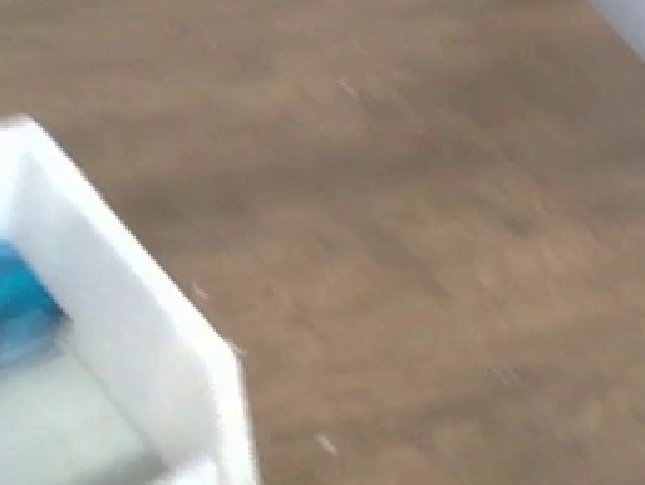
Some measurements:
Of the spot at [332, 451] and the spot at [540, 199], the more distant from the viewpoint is the spot at [540, 199].
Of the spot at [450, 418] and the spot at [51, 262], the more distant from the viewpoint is the spot at [450, 418].
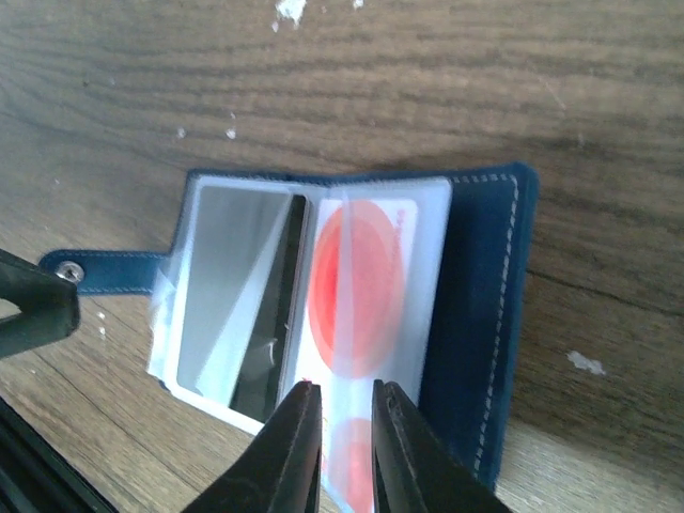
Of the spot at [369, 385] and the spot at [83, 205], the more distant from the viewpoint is the spot at [83, 205].
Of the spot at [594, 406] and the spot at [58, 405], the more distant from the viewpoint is the spot at [58, 405].
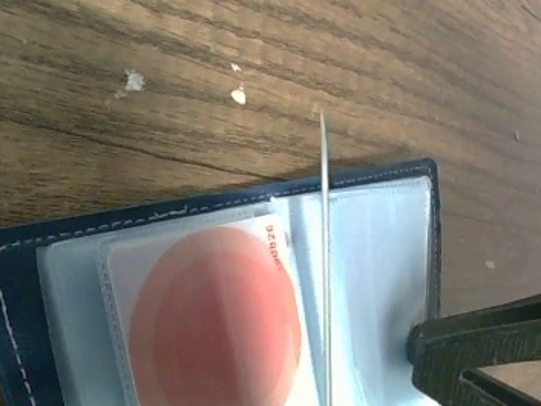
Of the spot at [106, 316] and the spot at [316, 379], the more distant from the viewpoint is the spot at [316, 379].
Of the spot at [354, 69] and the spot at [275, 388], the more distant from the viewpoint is the spot at [354, 69].
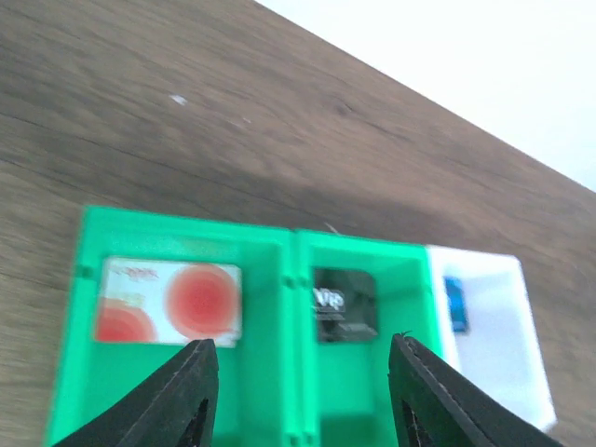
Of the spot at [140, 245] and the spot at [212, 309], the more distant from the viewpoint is the spot at [212, 309].
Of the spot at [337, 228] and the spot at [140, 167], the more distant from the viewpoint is the spot at [337, 228].
